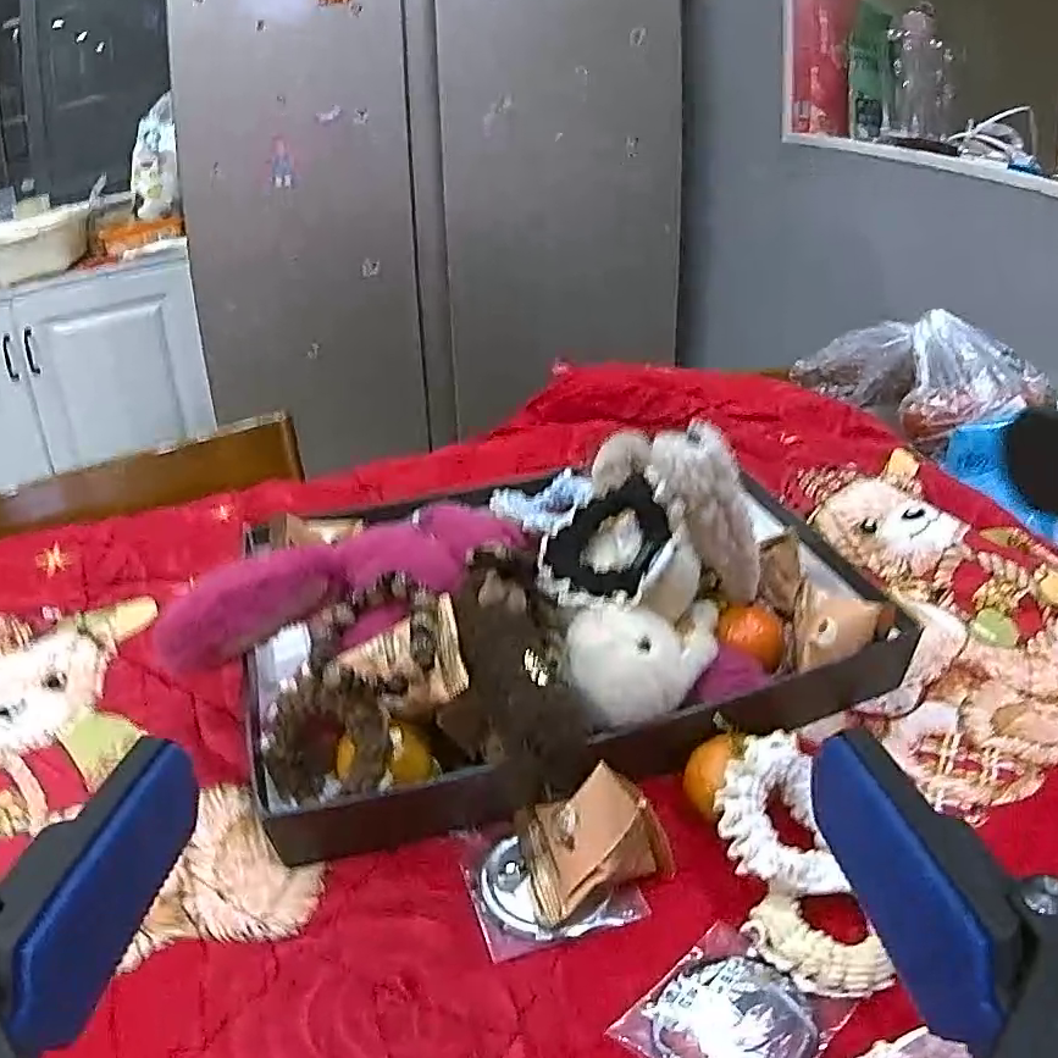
Input: The black scrunchie at (563, 554) needs to end up where the dark tray at (475, 797) is; how far left/right, up/down and forward/back should it go by the camera's axes? Give it in millimetres. Use signs: + is right and down and forward.
Output: (-37, 92, -49)
Input: Looking at this image, is the magenta fuzzy toy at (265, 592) placed to the right or the left of the dark tray at (475, 797)?
Output: left
Input: Which vertical direction in the image is the magenta fuzzy toy from the dark tray at (475, 797)? Answer up or down.
Output: up
